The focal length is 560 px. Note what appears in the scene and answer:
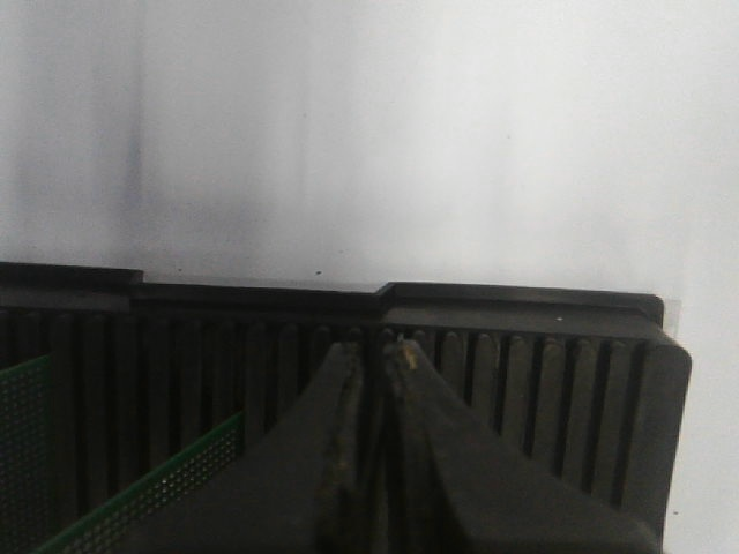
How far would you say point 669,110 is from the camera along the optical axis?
191 millimetres

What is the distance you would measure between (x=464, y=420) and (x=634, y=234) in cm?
13.6

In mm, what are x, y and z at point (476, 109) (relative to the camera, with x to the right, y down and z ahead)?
(36, -49, 194)

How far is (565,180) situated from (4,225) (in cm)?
19.8

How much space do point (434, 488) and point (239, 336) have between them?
109 mm

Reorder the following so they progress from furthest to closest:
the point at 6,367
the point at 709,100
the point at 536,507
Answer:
the point at 709,100, the point at 6,367, the point at 536,507

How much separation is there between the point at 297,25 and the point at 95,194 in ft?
0.30

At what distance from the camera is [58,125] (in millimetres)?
201

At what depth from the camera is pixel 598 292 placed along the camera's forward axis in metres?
0.20

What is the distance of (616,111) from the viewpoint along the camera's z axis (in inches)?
7.56

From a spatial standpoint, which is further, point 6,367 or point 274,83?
point 274,83

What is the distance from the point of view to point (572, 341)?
16.5 cm

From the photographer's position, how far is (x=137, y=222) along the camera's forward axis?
202mm

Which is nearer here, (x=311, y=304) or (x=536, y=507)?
(x=536, y=507)

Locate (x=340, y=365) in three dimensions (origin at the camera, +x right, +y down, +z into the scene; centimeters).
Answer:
(-0.6, 2.3, 11.2)

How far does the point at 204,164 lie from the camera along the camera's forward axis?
19.9 centimetres

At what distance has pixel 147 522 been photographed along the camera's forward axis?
58 millimetres

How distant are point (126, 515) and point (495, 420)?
10.1 centimetres

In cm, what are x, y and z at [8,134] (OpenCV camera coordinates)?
(-12.8, -4.1, 20.1)

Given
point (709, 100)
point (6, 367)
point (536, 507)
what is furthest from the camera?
point (709, 100)

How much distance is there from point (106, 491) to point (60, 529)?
2.1 centimetres

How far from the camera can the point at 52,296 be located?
0.597 feet

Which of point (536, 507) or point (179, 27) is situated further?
point (179, 27)
